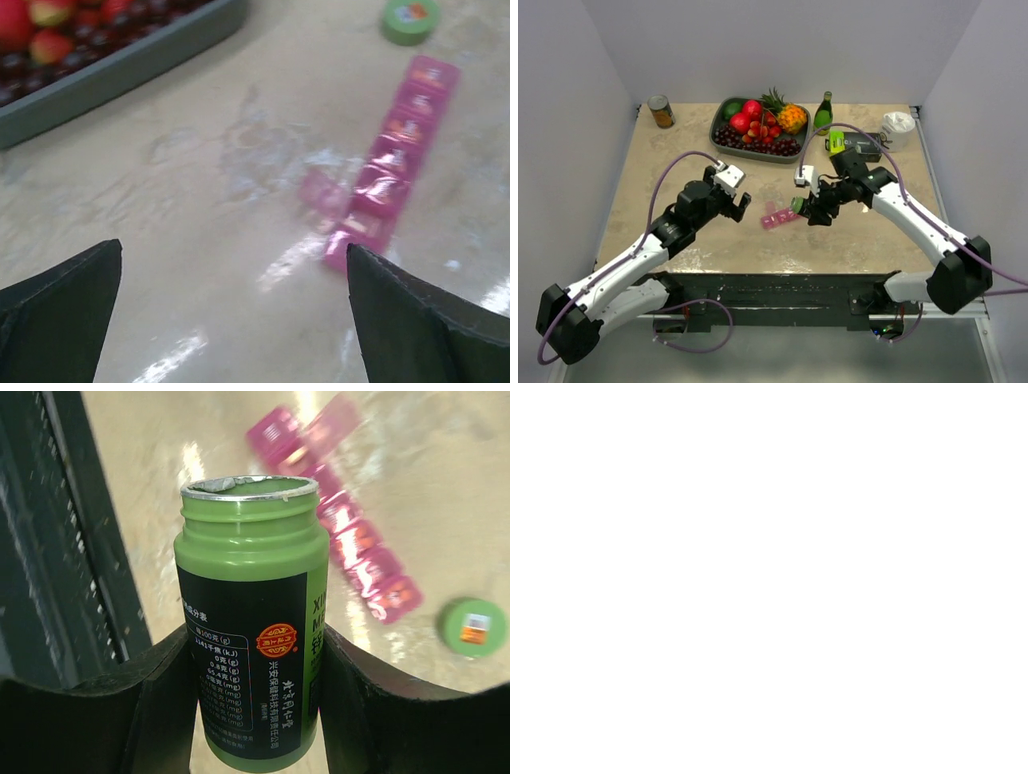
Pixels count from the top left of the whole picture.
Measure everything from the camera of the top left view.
(1) The green cap at (410, 16): more than 16 cm from the lens or not? Answer in JSON.
Solution: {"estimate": true}
(2) quick q: point (264, 367) under 60 cm from the cam? Answer in JSON.
Solution: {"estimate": true}
(3) how far away is point (488, 232) from the camera in this shot
In cm, please. Answer in JSON.
Solution: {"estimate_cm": 30.8}
(4) depth check: point (303, 353) vs point (232, 192), which is farther
Answer in JSON.
Solution: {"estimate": "point (232, 192)"}
